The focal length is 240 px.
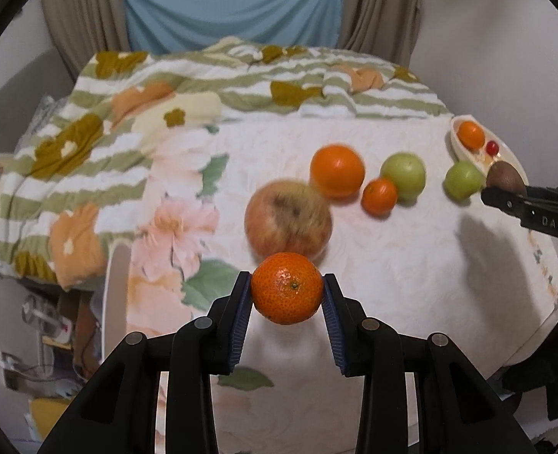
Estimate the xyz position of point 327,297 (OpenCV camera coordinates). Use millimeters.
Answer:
(21, 31, 99)

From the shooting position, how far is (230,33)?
1043mm

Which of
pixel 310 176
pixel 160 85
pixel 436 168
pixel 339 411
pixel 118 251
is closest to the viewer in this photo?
pixel 339 411

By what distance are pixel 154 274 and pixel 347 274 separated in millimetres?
180

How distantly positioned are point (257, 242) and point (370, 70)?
100.8 cm

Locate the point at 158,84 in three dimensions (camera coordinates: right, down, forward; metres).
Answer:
(-0.421, -0.483, 0.624)

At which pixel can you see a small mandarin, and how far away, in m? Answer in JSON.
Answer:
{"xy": [287, 289], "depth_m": 0.099}

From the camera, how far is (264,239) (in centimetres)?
16.5

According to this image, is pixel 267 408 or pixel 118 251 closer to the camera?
pixel 267 408

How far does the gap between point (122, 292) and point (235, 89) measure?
0.695 meters

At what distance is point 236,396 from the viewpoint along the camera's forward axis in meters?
0.151

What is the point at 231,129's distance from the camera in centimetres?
30.9

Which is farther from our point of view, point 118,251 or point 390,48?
point 390,48

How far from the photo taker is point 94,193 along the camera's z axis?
48.7 centimetres

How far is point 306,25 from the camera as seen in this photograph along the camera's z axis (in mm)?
1056

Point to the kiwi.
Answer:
[504, 177]

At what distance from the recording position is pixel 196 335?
68 millimetres

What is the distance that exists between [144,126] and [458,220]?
75.3 cm

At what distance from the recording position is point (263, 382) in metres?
0.158
